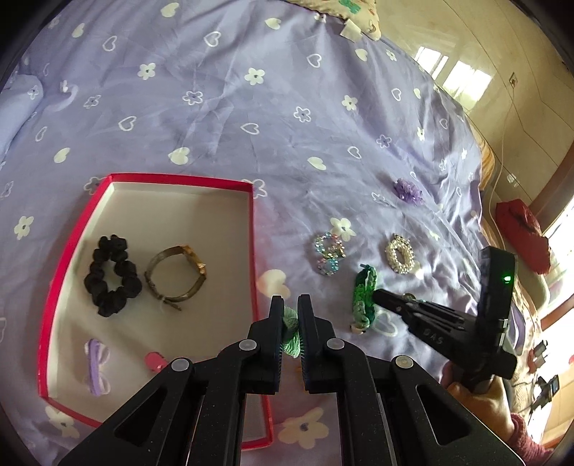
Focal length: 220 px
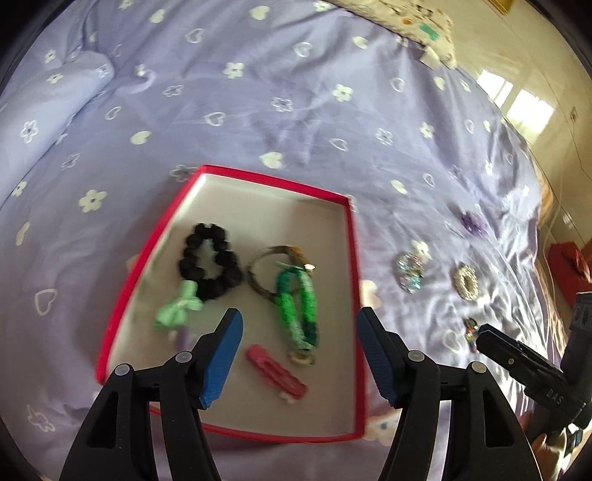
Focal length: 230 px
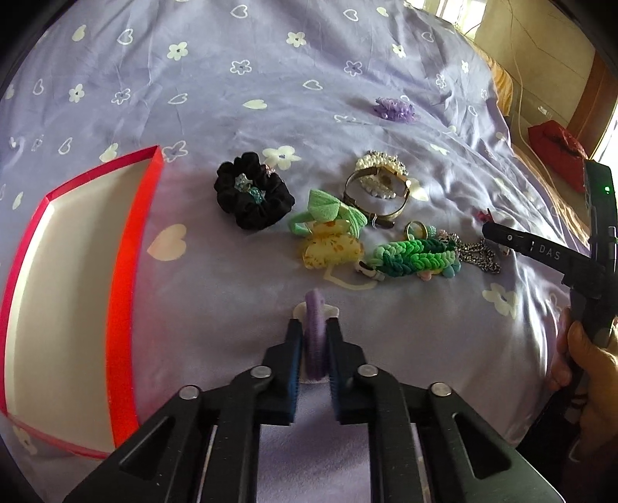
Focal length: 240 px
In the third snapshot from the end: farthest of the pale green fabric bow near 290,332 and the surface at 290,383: the surface at 290,383
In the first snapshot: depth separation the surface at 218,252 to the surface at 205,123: 11.3 centimetres
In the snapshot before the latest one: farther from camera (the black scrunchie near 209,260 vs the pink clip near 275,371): the black scrunchie
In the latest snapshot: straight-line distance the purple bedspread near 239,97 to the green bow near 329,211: 30.8 centimetres
